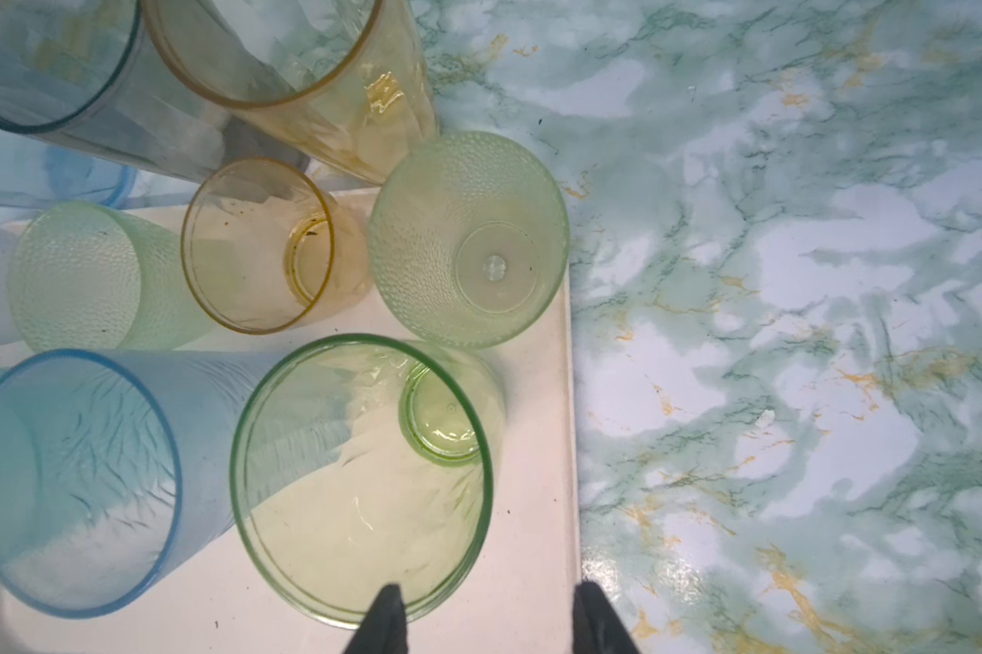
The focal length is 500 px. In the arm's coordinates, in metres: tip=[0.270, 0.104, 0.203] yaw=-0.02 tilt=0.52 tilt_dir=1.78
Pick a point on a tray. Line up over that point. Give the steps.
Tray: at (208, 631)
Where the gripper would land: (526, 432)
Error right in the picture ≈ -0.198 m
Error up in the picture ≈ -0.118 m
Picture right, in the arm's axes = (cos(yaw), sin(yaw)) = (cos(-0.02), sin(-0.02)) = (1.000, -0.020)
Picture up, in the arm's axes = (-sin(yaw), cos(yaw)) = (0.020, 1.000)
Move = error right × picture right + error up × picture up = -0.198 × (1.000, -0.020) + (-0.118) × (0.020, 1.000) = (-0.200, -0.114) m
New position = tip + move = (0.270, 0.104) + (-0.200, -0.114) = (0.070, -0.010) m
Length of the move = √((-0.200)² + (-0.114)²) = 0.230 m
Lined up before the move (within 0.02 m)? 0.230 ≥ 0.02, so no
